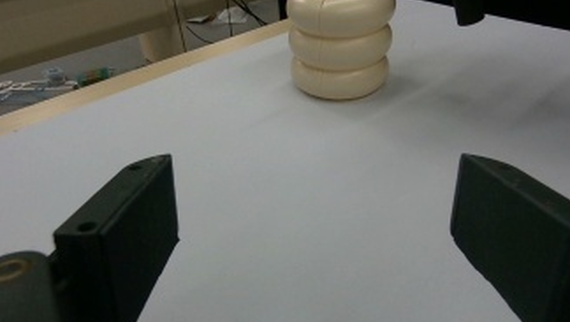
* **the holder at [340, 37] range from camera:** 342 mm.
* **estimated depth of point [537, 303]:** 75 mm.
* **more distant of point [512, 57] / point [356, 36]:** Point [512, 57].
